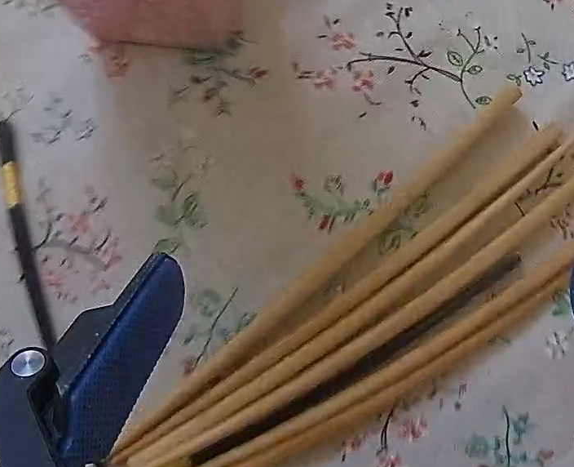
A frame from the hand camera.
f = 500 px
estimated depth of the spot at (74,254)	0.20 m
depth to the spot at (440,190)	0.19 m
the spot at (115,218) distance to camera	0.20 m
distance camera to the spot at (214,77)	0.20 m
